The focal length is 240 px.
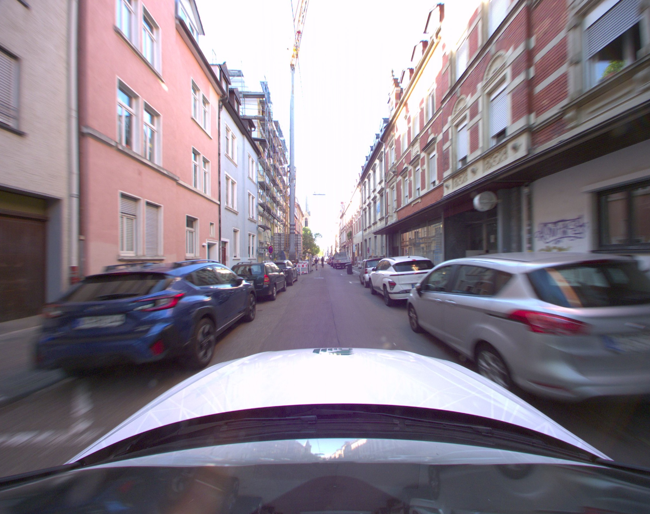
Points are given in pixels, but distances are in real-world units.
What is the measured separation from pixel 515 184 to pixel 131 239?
1204cm

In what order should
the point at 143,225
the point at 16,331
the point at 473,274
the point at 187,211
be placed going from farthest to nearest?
the point at 187,211
the point at 143,225
the point at 16,331
the point at 473,274

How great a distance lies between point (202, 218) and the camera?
12.6m

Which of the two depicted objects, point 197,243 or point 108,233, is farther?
point 197,243

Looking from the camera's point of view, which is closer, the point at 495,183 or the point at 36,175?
the point at 36,175

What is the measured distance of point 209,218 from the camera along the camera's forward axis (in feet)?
43.9

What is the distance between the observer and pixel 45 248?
5.76m

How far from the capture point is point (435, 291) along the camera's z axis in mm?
4071

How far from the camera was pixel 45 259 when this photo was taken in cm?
576

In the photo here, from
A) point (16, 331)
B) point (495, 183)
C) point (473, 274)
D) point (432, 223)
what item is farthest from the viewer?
point (432, 223)

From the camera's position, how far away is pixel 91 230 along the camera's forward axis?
6396 mm

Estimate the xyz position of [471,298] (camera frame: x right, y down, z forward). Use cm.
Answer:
(179, 53, 305)

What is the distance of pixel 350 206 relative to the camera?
4825cm

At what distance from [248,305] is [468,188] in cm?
731

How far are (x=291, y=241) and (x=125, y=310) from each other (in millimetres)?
23805

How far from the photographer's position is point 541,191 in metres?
6.43

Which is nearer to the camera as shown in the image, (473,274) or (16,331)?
(473,274)

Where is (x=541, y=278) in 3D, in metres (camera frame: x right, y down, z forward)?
(2.07, 0.22, 2.38)

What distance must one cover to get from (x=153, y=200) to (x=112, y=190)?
1.71 m

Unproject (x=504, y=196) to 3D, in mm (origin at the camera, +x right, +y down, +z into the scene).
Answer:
(5227, -1740, 7260)

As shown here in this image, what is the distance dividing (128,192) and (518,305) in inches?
393

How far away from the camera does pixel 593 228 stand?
5.30 meters

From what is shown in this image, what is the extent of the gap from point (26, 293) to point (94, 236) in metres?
1.79
